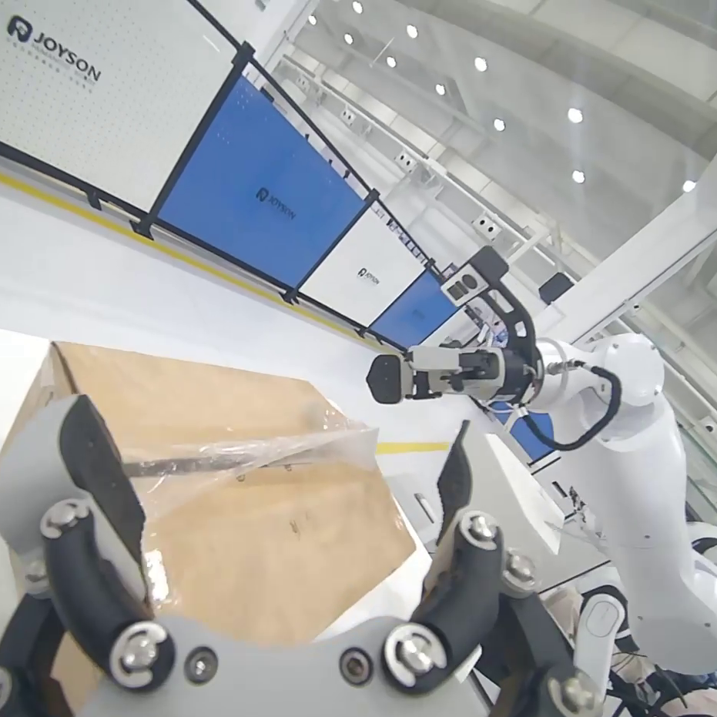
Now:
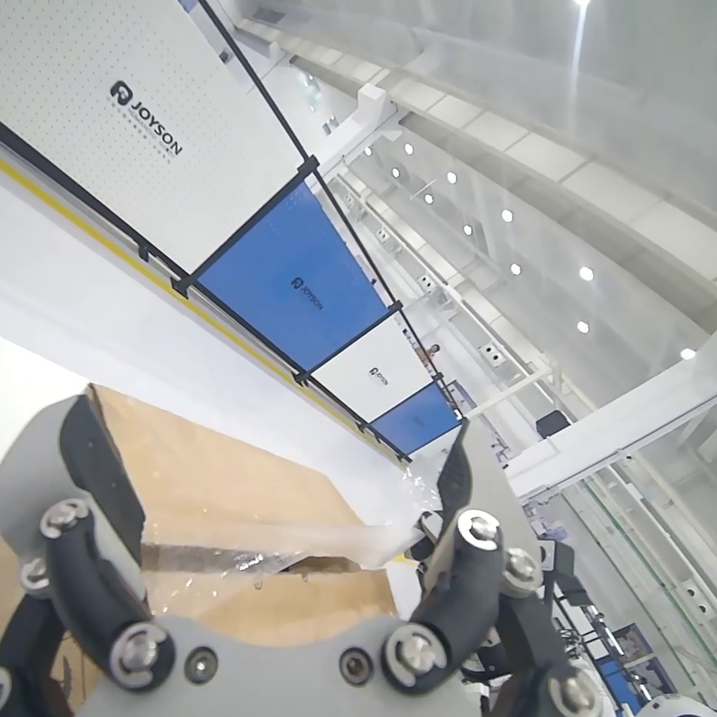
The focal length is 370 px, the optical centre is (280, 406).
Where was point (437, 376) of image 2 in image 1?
[429, 262]
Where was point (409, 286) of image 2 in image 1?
[386, 169]
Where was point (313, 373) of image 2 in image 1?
[301, 288]
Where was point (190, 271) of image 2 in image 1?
[148, 209]
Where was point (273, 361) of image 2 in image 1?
[258, 285]
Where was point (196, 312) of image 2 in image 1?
[165, 251]
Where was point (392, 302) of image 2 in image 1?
[367, 192]
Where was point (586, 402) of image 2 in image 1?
[588, 257]
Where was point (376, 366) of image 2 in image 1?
[364, 267]
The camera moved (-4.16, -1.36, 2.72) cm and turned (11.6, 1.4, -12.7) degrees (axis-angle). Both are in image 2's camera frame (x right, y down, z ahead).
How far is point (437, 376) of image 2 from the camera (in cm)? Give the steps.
Match in image 1: (429, 262)
Lens distortion: small
Corrected for the turn = (429, 262) rotated by (-11.6, -1.4, 12.7) degrees = (430, 376)
Parallax in x = 430 - 437 = -7 px, too small to triangulate
Depth ≈ 393.3 cm
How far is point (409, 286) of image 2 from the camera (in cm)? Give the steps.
Match in image 1: (386, 169)
Lens distortion: small
Corrected for the turn = (386, 169) rotated by (-11.6, -1.4, 12.7) degrees = (404, 289)
Parallax in x = 404 - 409 = -5 px, too small to triangulate
Depth ≈ 674.5 cm
